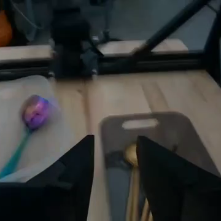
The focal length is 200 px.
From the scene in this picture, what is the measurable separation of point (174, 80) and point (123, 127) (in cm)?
26.9

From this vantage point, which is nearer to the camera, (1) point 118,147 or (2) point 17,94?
(1) point 118,147

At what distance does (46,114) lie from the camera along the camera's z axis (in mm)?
374

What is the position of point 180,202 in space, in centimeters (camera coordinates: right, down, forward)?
(2.2, 2.9, 6.3)

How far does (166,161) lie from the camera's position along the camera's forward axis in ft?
0.249

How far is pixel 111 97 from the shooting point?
18.37 inches

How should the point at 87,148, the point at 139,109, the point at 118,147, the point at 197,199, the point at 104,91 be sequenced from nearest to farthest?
the point at 197,199 → the point at 87,148 → the point at 118,147 → the point at 139,109 → the point at 104,91

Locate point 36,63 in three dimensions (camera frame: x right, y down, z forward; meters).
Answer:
(-0.204, -0.129, 0.536)

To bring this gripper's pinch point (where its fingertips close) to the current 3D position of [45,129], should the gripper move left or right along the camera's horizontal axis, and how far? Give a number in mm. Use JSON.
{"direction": "left", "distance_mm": 135}

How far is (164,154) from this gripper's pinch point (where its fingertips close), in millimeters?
33

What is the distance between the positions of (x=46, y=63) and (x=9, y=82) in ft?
0.365

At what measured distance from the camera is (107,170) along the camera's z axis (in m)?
0.333

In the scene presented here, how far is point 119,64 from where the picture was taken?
20.61 inches

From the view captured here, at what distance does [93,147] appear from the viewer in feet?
0.311

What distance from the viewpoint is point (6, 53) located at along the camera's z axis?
0.592 metres

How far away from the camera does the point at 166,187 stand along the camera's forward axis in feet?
0.236

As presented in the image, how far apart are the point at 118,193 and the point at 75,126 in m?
0.160

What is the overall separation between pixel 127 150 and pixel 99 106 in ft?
0.451

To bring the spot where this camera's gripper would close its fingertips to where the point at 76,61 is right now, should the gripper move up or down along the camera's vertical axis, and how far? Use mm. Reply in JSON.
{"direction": "up", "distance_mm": 142}

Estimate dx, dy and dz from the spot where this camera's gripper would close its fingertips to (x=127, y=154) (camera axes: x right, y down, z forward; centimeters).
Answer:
(2.4, 5.5, 22.9)

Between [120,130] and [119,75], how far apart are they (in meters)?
0.242

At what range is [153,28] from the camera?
2829mm

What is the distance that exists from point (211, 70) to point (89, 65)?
0.329 m

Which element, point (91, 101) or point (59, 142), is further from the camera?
point (91, 101)

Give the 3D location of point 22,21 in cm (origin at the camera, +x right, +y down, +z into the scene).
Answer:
(-119.7, -121.3, 265.5)

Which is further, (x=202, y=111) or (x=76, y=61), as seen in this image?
(x=76, y=61)

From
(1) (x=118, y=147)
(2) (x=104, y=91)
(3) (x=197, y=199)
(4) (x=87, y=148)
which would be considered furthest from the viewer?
(2) (x=104, y=91)
